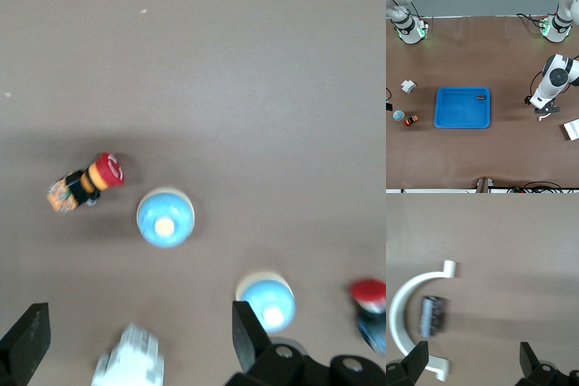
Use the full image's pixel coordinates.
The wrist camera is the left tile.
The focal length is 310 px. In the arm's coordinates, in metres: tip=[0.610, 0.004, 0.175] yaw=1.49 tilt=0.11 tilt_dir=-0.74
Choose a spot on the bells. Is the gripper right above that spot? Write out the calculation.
Bells: pixel (131, 362)
Going straight down, the gripper lands at: (159, 220)
Error right in the picture ≈ -0.035 m
Error up in the picture ≈ -0.172 m
Picture right, in the arm's axes = (cos(yaw), sin(yaw)) = (cos(1.49), sin(1.49)) = (0.081, 0.997)
Picture up, in the arm's axes = (-sin(yaw), cos(yaw)) = (-0.997, 0.081)
Move = error right * picture right + error up * picture up = -0.035 * (0.081, 0.997) + (-0.172) * (-0.997, 0.081) = (0.169, -0.049) m
Goal = tip + move = (0.610, 0.004) + (0.169, -0.049) = (0.779, -0.045) m
Distance to move = sqrt(0.169^2 + (-0.049)^2) = 0.176 m
Lined up (within 0.02 m)? 0.176 >= 0.02, so no
